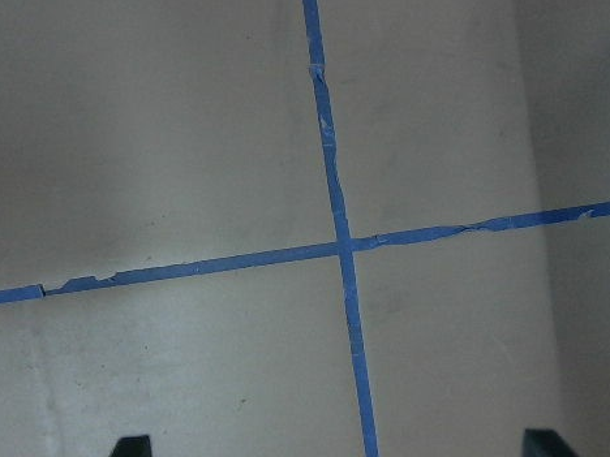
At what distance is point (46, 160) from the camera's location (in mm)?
446

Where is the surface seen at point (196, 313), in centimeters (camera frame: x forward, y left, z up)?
(46.3, 8.4, -6.5)

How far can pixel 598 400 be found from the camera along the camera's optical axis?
18.65 inches

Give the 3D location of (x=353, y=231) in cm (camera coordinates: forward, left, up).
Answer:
(45.4, -3.6, -0.2)

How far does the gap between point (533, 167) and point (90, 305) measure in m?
0.35

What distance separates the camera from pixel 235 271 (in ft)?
1.50

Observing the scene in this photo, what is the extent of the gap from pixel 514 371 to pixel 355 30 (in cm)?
28.3

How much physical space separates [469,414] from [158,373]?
24.4 cm

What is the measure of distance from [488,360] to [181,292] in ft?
0.79

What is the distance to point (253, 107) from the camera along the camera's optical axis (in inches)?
17.35

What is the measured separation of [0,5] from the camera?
1.412 feet

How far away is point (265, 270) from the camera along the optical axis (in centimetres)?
45.8

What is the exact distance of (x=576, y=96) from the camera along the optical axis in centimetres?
44.1

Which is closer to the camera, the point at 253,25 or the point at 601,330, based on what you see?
the point at 253,25

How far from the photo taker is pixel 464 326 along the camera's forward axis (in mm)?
465

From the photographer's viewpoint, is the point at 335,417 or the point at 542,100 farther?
the point at 335,417

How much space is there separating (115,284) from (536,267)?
31.8 centimetres

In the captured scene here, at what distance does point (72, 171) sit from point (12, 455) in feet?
0.77

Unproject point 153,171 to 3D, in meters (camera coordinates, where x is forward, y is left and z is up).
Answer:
(0.447, 0.113, 0.043)

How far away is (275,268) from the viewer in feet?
1.50
